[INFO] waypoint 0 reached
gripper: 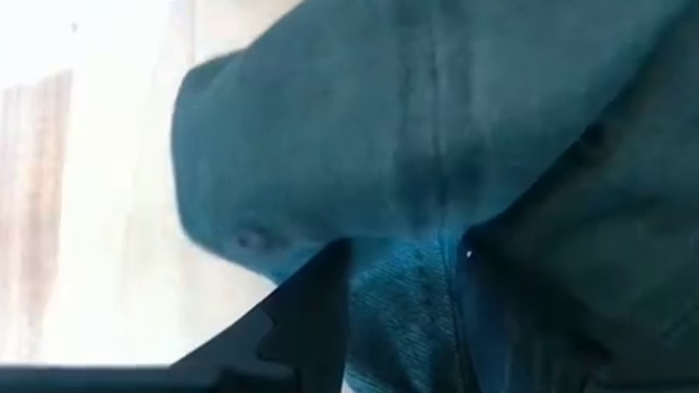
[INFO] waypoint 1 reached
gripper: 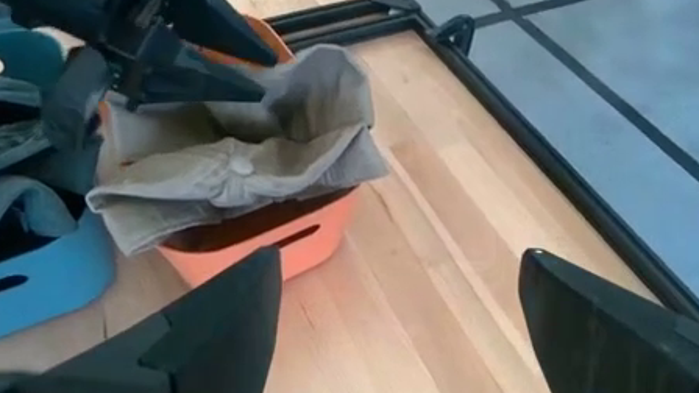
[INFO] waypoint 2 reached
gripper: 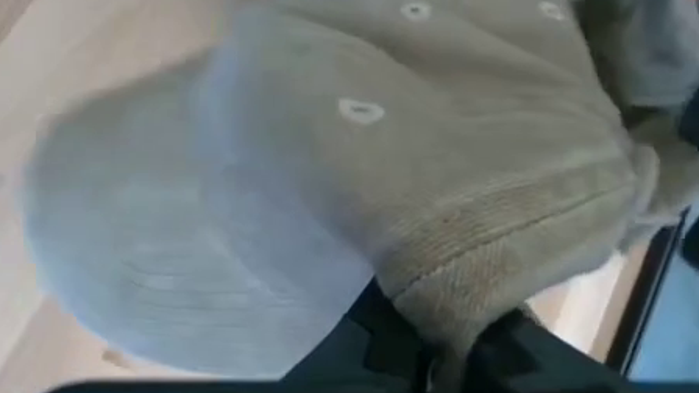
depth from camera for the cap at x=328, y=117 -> 4.1in.
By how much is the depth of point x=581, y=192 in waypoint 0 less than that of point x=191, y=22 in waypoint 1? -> 8.7in.
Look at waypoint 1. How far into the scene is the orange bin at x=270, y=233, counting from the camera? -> 15.1in.
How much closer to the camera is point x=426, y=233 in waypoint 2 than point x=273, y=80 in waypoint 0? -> 1.3in.
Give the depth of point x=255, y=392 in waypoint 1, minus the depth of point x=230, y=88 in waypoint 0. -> -1.3in.
